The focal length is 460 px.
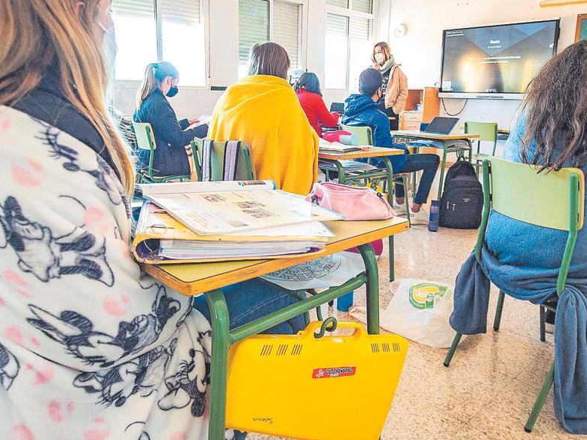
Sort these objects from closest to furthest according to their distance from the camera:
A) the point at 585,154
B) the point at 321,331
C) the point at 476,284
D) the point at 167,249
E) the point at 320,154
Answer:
the point at 167,249 → the point at 321,331 → the point at 585,154 → the point at 476,284 → the point at 320,154

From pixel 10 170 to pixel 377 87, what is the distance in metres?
3.31

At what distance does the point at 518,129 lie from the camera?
1.49 m

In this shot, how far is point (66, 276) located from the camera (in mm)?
668

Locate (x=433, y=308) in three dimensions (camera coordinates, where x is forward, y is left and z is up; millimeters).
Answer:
(1950, -603, -379)

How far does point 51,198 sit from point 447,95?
685 centimetres

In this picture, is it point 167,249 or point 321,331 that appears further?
point 321,331

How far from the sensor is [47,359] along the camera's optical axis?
0.72m

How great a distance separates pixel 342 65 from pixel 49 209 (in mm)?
7486

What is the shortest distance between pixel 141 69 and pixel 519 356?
509 centimetres

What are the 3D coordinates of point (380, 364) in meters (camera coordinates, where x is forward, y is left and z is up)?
(0.86, -0.16, -0.27)

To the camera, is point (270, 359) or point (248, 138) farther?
point (248, 138)

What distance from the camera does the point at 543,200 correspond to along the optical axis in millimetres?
1266

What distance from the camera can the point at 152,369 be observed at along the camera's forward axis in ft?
2.63

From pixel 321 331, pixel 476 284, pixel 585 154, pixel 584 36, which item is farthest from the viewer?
pixel 584 36

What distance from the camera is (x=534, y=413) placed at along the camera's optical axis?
136 centimetres

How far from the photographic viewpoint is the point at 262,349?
0.81 meters

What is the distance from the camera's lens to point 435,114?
6.90 metres

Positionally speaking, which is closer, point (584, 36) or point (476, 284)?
point (476, 284)

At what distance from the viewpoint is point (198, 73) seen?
5.88 metres

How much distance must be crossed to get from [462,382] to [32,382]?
4.45 ft

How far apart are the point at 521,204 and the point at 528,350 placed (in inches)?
30.0

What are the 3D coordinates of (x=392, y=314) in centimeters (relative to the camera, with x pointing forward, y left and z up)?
(201, -44, -41)
